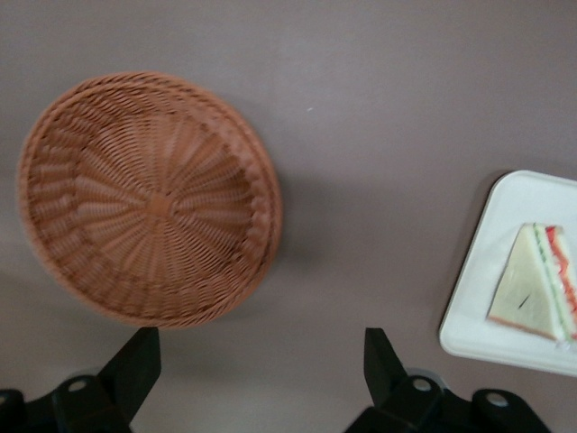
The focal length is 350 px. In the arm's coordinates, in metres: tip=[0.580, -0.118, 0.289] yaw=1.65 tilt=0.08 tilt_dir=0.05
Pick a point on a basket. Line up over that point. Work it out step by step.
Basket: pixel (149, 193)
Going straight down, the gripper lands at: (279, 216)
Offset right in the picture ≈ -0.159 m
Offset up in the picture ≈ 0.021 m
Picture right, in the arm's axes = (cos(yaw), sin(yaw)) = (cos(1.65), sin(1.65)) = (-0.079, 0.997)
Picture up, in the arm's axes = (-sin(yaw), cos(yaw)) = (-0.997, -0.079)
Move = offset right × picture right + offset up × picture up = -0.159 × (-0.079, 0.997) + 0.021 × (-0.997, -0.079) = (-0.008, -0.160) m
Target = tip + move = (0.580, -0.118) + (-0.008, -0.160) = (0.572, -0.278) m
Length of the move = √((-0.008)² + (-0.160)²) = 0.160 m
Already lined up (within 0.02 m)? 0.160 ≥ 0.02, so no
